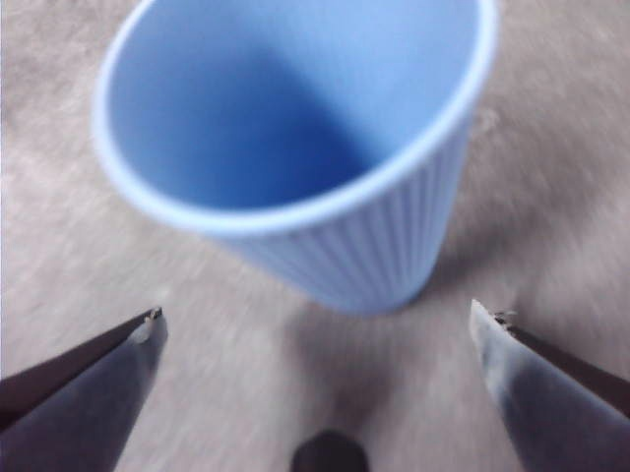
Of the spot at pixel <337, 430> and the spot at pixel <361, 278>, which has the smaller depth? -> spot at pixel <361, 278>
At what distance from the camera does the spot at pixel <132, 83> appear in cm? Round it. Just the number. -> 10
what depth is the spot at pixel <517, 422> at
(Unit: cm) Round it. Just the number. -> 11
